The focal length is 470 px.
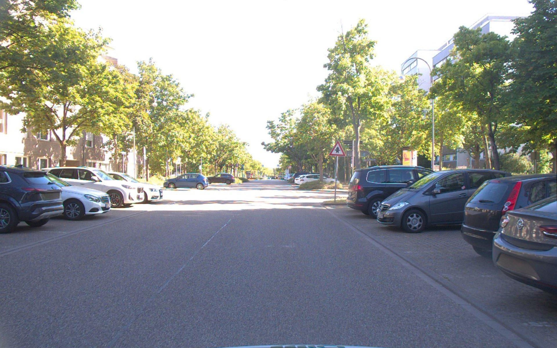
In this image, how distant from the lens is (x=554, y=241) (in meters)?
4.77

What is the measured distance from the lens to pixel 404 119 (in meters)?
48.4

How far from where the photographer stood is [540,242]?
502cm

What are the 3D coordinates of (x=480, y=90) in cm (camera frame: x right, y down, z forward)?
(827, -323, 1964)

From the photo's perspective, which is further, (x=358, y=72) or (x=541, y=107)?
(x=358, y=72)

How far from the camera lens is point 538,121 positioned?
2172cm

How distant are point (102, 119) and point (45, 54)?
809 centimetres

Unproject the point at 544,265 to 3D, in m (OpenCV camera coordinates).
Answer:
(2.70, 0.93, 4.85)

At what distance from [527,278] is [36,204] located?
1090 cm

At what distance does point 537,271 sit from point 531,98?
60.9 ft

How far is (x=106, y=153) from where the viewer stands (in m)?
42.6

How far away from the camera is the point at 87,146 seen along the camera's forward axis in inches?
1751

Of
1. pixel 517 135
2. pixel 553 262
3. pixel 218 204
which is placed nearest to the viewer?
pixel 553 262

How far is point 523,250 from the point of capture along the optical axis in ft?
17.2

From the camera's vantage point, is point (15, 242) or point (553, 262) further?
point (15, 242)

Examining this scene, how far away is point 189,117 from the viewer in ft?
141

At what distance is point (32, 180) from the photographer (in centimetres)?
1191

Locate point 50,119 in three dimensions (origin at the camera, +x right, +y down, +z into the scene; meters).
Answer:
(-13.28, -2.83, 26.68)

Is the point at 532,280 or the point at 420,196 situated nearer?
the point at 532,280

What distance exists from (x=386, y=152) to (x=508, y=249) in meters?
46.7

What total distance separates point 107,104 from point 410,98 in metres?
31.2

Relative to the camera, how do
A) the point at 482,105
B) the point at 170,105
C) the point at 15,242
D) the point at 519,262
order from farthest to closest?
the point at 170,105 > the point at 482,105 > the point at 15,242 > the point at 519,262

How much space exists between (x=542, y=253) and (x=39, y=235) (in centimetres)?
1089
